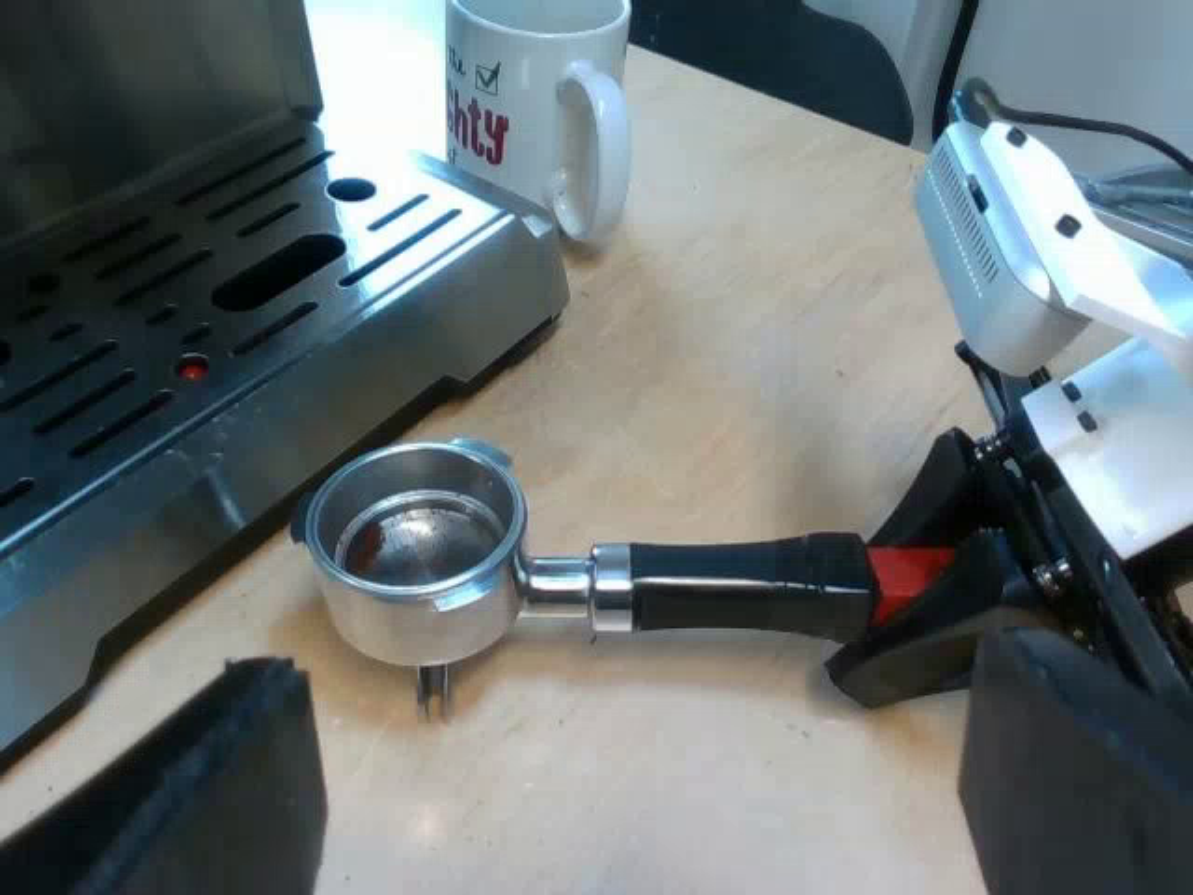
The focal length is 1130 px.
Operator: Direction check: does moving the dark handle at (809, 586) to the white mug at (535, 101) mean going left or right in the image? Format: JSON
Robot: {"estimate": "left"}
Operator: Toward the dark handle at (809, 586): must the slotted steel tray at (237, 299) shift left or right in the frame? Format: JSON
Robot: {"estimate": "right"}
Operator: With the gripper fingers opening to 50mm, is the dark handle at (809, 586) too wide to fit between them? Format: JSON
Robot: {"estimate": false}
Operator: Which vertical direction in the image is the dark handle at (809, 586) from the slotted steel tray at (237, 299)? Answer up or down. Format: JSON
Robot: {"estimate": "down"}
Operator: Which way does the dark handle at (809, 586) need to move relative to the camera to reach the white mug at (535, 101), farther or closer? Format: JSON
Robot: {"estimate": "farther"}
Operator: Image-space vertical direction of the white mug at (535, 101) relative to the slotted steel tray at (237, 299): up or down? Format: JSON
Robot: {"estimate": "up"}
